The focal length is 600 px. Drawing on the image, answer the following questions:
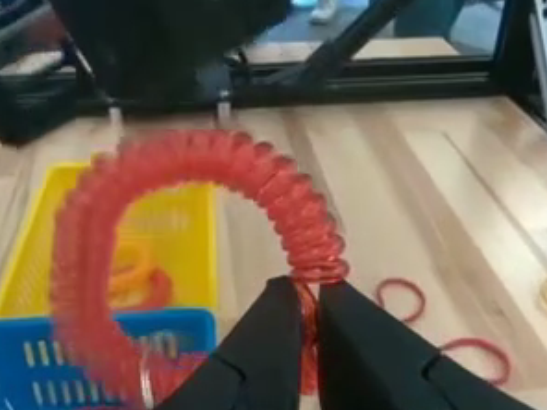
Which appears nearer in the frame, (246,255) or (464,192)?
(246,255)

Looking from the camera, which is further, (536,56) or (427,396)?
(536,56)

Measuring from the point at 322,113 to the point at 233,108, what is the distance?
0.091 meters

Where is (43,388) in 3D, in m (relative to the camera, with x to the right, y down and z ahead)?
(-0.116, 0.093, 0.298)

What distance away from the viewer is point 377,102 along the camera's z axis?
63.4cm

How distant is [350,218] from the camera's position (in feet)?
1.508

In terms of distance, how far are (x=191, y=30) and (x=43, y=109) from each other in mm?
77

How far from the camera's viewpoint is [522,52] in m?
0.618

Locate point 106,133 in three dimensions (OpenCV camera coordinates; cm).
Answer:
(-16.0, -6.8, 56.9)

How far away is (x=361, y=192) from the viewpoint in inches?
19.27

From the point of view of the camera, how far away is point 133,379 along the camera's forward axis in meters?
0.100

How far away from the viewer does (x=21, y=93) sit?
185mm

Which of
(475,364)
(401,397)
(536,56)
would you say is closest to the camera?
(401,397)

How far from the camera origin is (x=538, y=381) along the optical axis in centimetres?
33.5

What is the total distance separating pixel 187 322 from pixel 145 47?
16.5 centimetres

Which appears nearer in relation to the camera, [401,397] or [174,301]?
[401,397]

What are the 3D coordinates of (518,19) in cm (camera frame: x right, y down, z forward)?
(24.4, -18.6, 60.1)

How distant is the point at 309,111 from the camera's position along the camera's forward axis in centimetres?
61.2

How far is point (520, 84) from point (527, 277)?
301 mm

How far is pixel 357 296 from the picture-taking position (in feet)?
0.317

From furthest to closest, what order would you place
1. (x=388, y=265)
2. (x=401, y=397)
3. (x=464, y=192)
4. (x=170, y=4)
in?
(x=464, y=192) > (x=388, y=265) > (x=170, y=4) > (x=401, y=397)

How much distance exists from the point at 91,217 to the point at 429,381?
59mm
